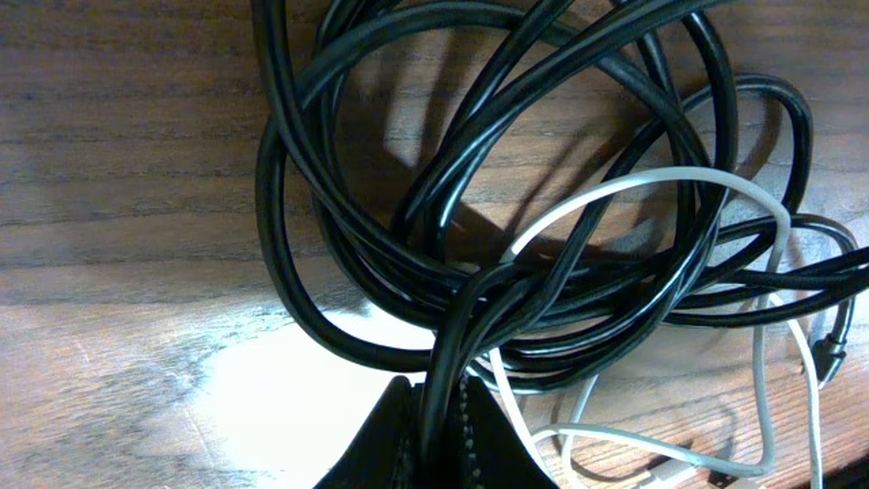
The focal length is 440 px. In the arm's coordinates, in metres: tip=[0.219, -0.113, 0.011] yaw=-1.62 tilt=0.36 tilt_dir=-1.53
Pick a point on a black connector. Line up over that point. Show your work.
Black connector: at (828, 351)
Where the gripper would land: (402, 339)
Gap right in the image: about 0.195 m
Gap up in the image: about -0.052 m
Image right, in the arm's axes = (cos(yaw), sin(yaw)) = (cos(-1.62), sin(-1.62)) = (-0.049, -0.999)
Image up, in the arm's axes = (-sin(yaw), cos(yaw)) = (0.999, -0.049)
Move = gap right * image right + gap up * image up = 0.195 * (-0.049, -0.999) + (-0.052) * (0.999, -0.049) = (-0.062, -0.192) m
New position = tip + move = (0.219, -0.113) + (-0.062, -0.192) = (0.157, -0.305) m
Distance to move = sqrt((-0.062)^2 + (-0.192)^2) = 0.202 m
Already lined up (within 0.02 m)? 0.202 >= 0.02, so no
